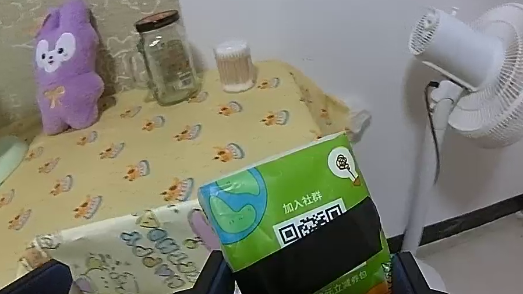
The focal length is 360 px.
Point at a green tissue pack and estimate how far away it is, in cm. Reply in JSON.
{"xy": [295, 221], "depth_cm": 10.7}
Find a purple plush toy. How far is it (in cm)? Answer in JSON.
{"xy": [69, 82], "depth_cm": 47.0}
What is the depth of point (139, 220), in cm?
18.9
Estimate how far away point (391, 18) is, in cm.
66.2
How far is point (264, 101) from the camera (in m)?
0.509
